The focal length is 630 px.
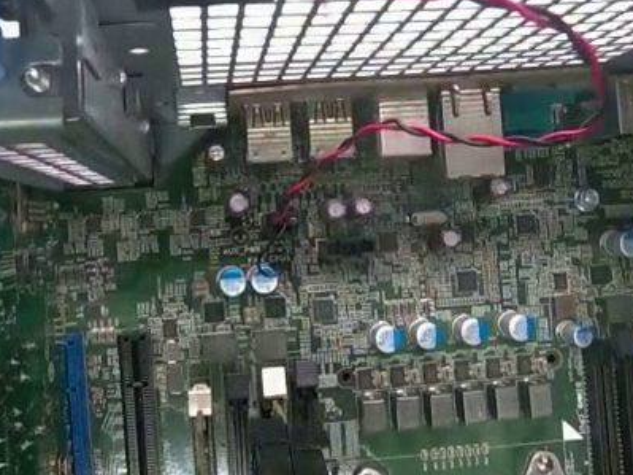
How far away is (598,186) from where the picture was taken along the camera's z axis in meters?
0.212

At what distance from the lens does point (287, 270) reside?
19.5cm

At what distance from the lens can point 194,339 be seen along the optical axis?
19.0 cm

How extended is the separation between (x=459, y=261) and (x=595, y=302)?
0.153 ft

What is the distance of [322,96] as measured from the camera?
16.7cm

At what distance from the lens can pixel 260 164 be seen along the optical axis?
191 millimetres

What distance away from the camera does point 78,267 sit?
0.184 meters

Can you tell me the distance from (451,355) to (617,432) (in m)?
0.059

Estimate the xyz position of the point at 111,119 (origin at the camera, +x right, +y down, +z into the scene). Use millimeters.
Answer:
(-36, -21, 106)

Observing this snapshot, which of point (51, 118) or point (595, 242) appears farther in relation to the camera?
point (595, 242)

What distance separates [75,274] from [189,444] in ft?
0.203

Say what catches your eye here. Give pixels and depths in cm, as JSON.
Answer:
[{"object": "green motherboard", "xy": [408, 277], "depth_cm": 20.1}]

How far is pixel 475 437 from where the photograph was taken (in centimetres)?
20.5

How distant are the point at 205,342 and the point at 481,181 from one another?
100mm

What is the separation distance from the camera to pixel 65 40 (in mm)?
80

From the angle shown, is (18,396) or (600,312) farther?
(600,312)

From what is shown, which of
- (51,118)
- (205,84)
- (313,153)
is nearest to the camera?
(51,118)

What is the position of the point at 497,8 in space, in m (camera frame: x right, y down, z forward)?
(0.031, -0.039, 0.109)
